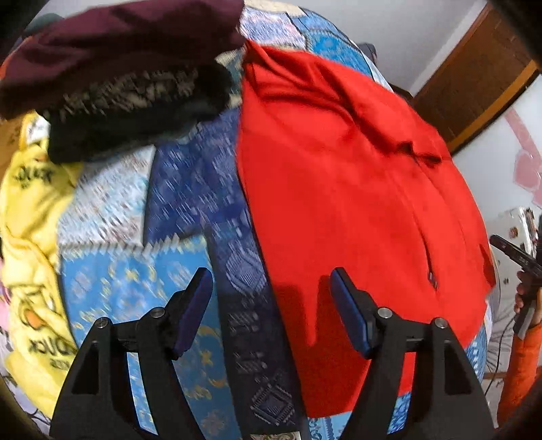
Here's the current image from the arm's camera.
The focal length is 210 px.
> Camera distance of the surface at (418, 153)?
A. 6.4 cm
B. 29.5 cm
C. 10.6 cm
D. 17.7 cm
B. 29.5 cm
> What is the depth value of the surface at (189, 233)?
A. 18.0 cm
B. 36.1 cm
A. 18.0 cm
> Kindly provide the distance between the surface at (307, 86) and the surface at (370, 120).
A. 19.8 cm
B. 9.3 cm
B. 9.3 cm
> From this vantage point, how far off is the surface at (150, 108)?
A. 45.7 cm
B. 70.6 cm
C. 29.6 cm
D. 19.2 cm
D. 19.2 cm
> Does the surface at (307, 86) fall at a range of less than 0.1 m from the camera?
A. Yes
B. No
B. No
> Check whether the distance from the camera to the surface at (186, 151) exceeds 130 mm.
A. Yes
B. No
A. Yes
